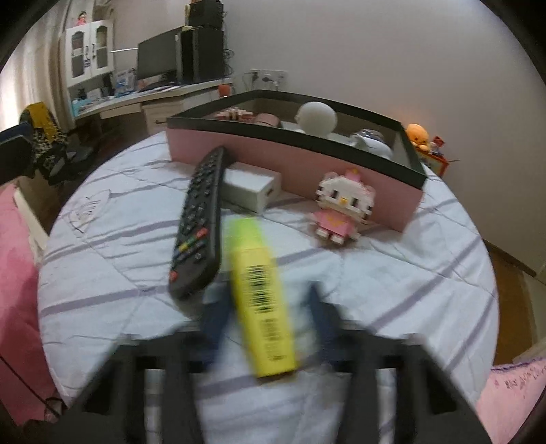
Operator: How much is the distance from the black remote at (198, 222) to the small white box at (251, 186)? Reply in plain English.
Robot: I get 5.6 cm.
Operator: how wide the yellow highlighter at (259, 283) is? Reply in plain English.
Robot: It's about 2.6 cm across.
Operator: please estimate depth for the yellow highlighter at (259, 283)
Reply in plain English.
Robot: 10.2 cm or so.
